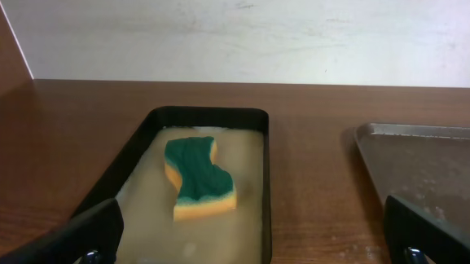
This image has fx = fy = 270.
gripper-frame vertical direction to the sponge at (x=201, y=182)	down
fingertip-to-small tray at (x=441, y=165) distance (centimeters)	38.2
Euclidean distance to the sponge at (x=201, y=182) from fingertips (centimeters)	21.0
